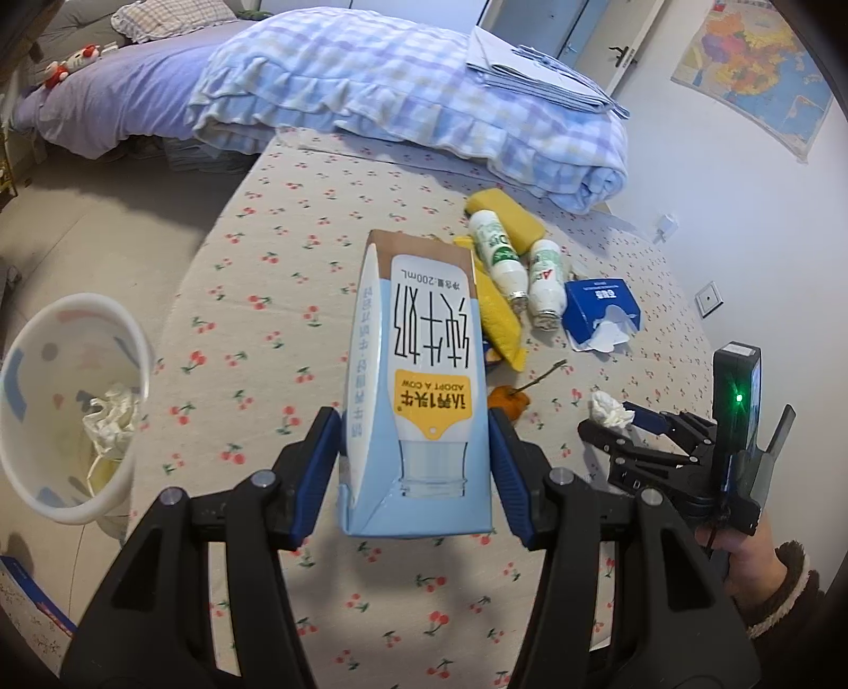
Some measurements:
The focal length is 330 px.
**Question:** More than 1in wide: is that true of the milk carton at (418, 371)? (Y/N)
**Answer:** Y.

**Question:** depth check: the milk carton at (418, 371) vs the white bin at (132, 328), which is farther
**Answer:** The white bin.

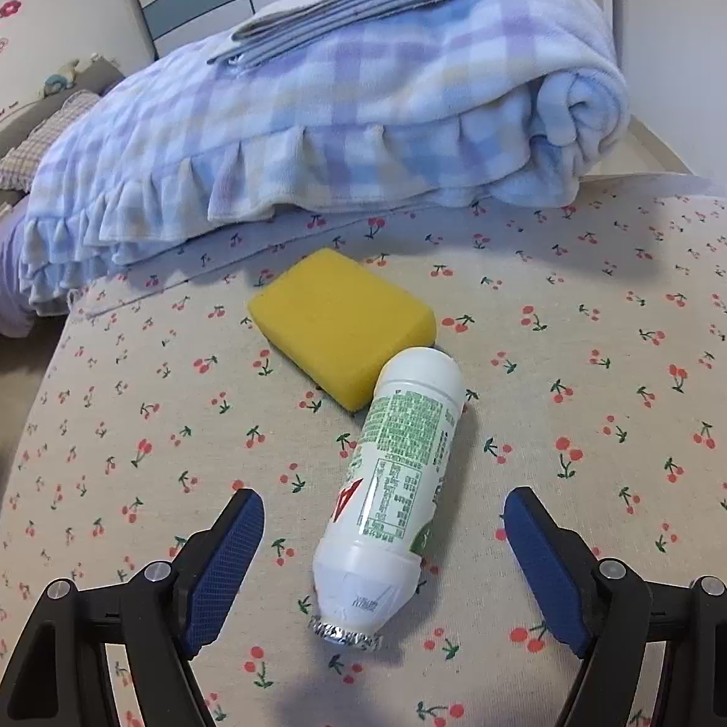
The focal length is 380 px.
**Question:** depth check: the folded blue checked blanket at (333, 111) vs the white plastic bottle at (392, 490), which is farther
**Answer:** The folded blue checked blanket.

